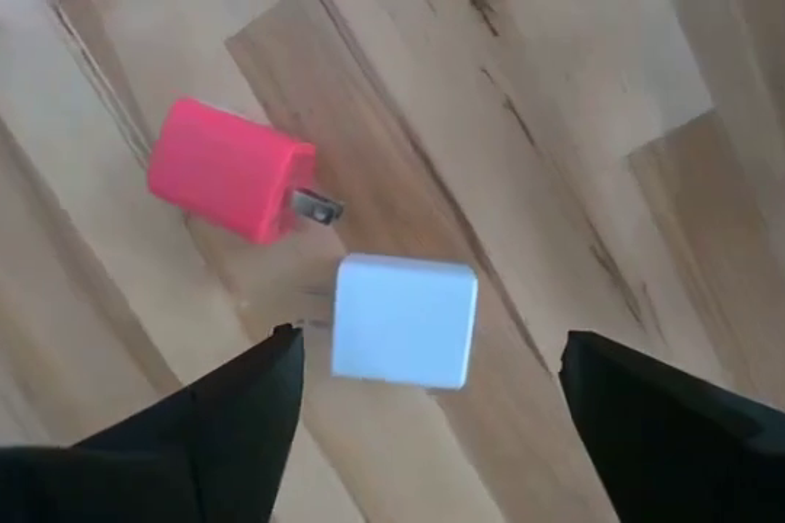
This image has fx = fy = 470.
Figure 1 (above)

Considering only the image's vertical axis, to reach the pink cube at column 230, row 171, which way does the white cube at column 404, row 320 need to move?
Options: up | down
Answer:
up
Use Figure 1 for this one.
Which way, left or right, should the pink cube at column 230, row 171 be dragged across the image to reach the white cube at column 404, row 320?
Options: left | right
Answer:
right
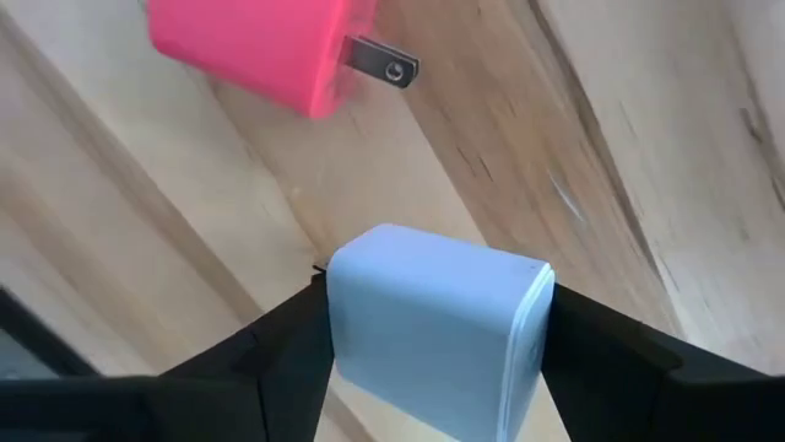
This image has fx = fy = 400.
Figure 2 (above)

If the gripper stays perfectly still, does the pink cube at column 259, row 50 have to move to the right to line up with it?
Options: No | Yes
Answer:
Yes
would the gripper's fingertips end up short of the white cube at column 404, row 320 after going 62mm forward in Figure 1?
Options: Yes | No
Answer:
No
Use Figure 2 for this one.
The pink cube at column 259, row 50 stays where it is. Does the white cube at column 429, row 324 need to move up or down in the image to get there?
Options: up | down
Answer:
up
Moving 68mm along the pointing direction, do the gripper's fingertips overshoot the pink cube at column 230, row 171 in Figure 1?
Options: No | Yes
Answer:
Yes
